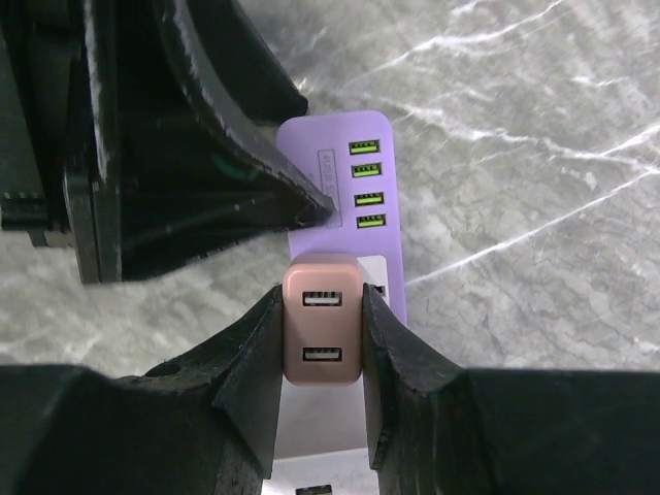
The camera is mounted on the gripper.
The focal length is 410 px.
How much further from the lens than the small pink cube adapter at [324, 331] is the spot at [614, 207]?
Options: 65 millimetres | 113 millimetres | 194 millimetres
=> 113 millimetres
Would you say the spot at [406, 92] sits under 290 millimetres away from the camera?
Options: Yes | No
=> Yes
Which is more close to camera, the spot at [617, 278] or the spot at [219, 132]?
Options: the spot at [617, 278] | the spot at [219, 132]
=> the spot at [219, 132]
